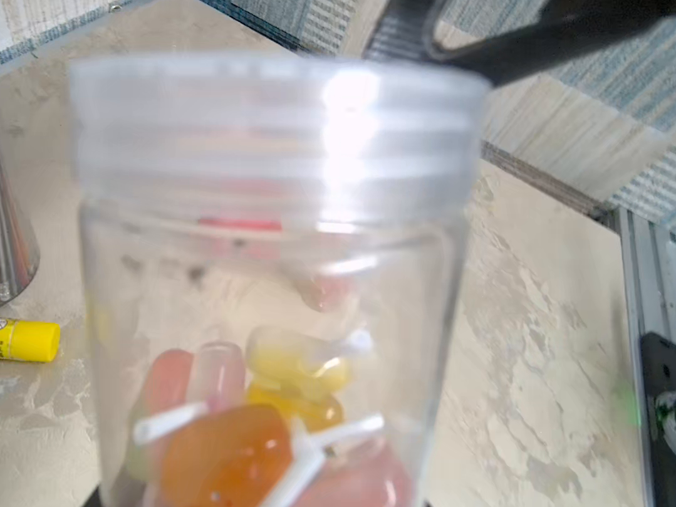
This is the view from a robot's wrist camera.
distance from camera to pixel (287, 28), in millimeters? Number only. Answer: 642
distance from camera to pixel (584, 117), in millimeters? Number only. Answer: 598
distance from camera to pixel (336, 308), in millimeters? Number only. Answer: 72
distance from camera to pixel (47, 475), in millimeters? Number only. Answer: 229
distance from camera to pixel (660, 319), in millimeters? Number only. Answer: 538
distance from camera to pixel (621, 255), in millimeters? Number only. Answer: 587
